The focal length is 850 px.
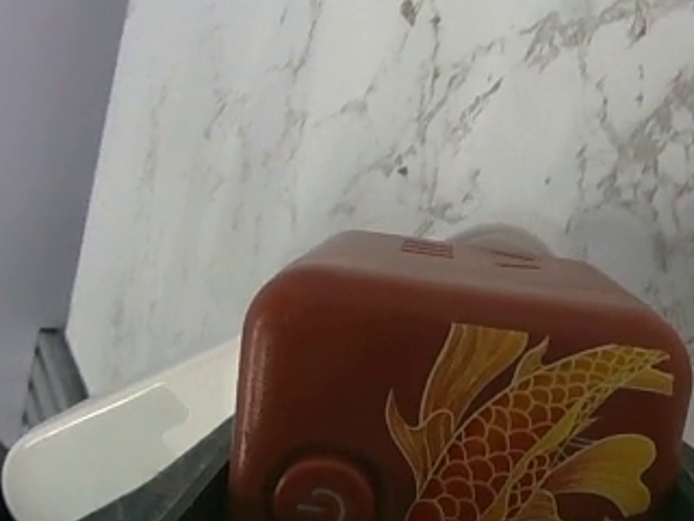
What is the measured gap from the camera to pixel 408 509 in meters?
0.102

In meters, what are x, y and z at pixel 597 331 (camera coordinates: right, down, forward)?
(0.030, 0.008, 0.097)

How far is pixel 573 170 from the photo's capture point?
0.197 m

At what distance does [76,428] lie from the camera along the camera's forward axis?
189mm

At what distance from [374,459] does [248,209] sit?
25.9 centimetres

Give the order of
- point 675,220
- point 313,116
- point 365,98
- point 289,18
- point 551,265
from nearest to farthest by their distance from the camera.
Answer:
point 551,265
point 675,220
point 365,98
point 313,116
point 289,18

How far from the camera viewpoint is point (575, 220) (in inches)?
7.68

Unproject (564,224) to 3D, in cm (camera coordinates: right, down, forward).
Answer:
(5.2, -0.9, 19.8)

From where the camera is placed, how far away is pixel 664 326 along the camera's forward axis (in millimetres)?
99

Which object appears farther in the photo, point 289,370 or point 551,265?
point 551,265

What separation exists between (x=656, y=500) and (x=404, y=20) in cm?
19.6

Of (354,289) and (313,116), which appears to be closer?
(354,289)

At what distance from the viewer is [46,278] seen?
2.066ft

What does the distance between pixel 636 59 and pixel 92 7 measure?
45.0cm

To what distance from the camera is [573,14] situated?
0.201 meters

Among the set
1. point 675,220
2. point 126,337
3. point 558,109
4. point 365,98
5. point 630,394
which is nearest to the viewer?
point 630,394

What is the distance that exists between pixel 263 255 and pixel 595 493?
0.248m

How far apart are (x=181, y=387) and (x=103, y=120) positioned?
1.459 ft

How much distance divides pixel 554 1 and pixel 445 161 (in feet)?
0.176

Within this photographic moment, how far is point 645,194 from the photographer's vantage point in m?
0.178

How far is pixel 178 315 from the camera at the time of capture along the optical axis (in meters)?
0.410

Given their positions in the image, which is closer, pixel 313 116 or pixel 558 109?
pixel 558 109

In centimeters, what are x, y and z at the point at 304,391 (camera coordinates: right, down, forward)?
(-0.5, 1.6, 10.2)
